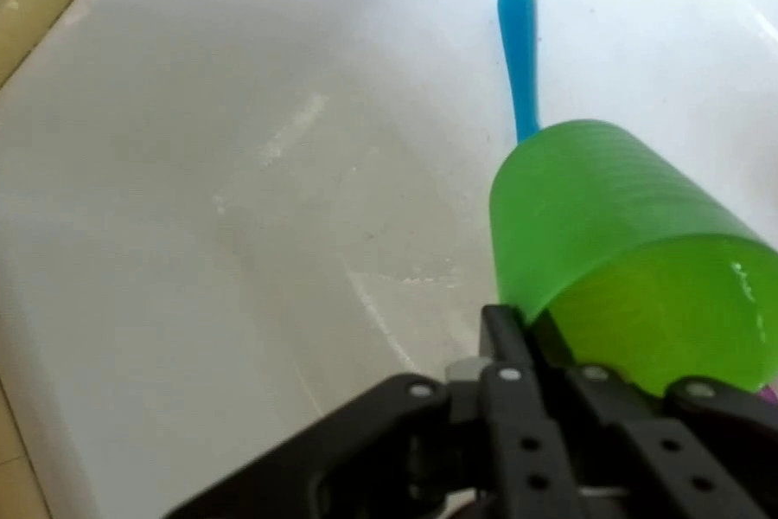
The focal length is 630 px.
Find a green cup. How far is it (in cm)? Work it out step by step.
Location: (670, 294)
Edges: (501, 168), (772, 378)
Size in pixels = √((772 − 501)² + (378 − 168)²) = 343 px
Real size ≈ 9.8 cm
Distance = focal length × real size ÷ size in pixels = 630 × 9.8 ÷ 343 = 18.0 cm
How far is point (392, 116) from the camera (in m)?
0.432
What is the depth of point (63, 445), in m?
0.337
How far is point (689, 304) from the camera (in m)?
0.191
